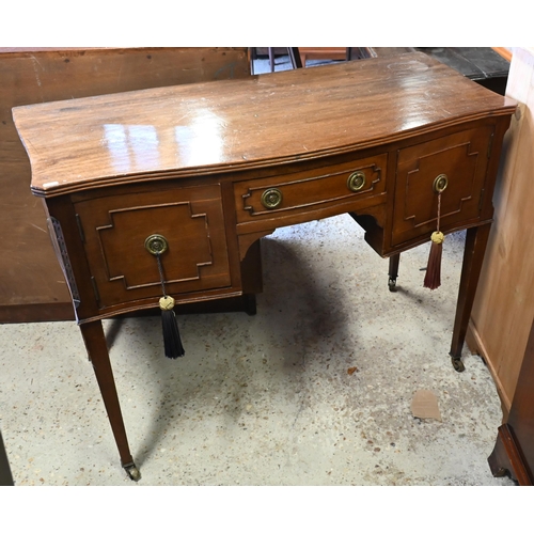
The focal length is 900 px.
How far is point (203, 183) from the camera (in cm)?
203.3
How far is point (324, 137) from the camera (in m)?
2.100
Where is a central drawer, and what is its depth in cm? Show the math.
Location: (310, 193)
Edges: (236, 209), (385, 176)
Size in the image = sqrt((385 - 236)^2 + (209 - 176)^2) = 153 px
Actual size: about 36.0 cm
Distance from the camera = focal length * actual size / size in the image = 900 * 36.0 / 153 = 211.8 cm
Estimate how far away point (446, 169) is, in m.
2.277
